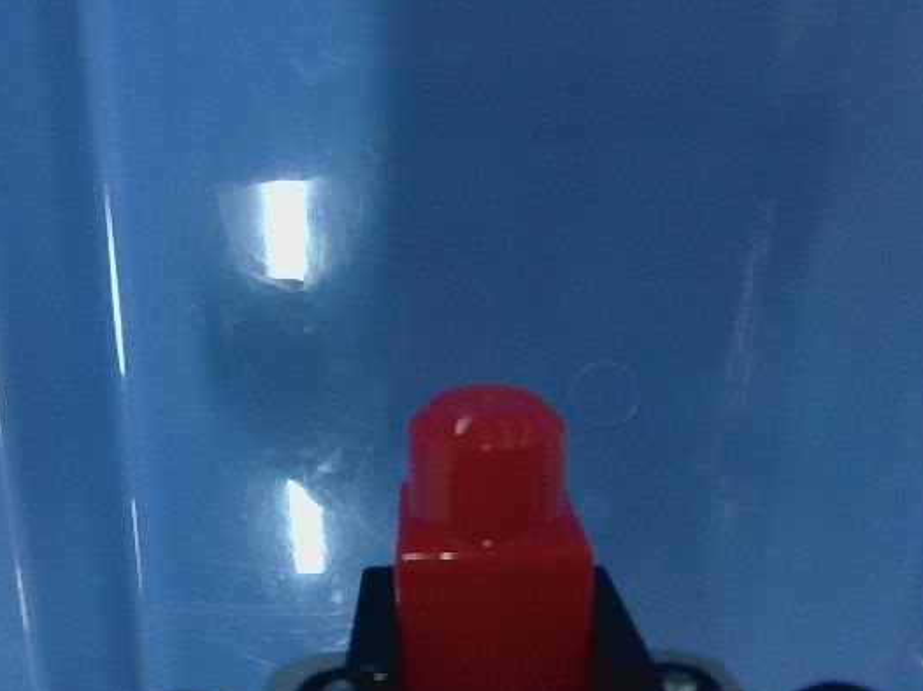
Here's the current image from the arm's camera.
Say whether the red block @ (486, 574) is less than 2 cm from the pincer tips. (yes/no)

no

